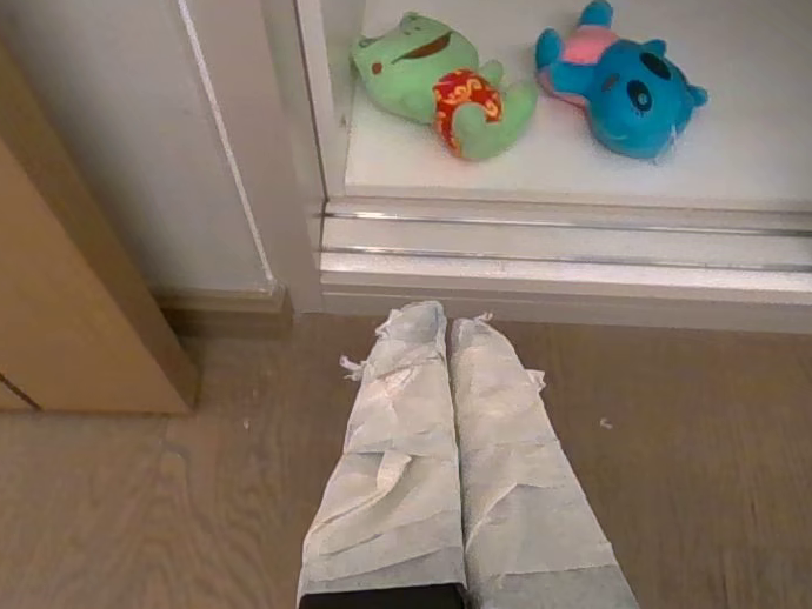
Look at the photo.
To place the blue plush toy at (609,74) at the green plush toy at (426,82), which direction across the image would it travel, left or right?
left
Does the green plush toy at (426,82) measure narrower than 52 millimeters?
No
